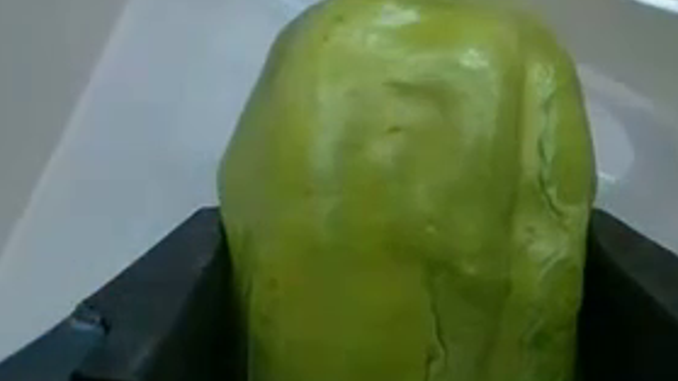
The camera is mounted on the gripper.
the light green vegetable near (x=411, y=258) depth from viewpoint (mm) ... 80
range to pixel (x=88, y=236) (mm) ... 166
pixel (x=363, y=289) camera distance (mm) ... 81
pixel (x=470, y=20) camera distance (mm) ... 85
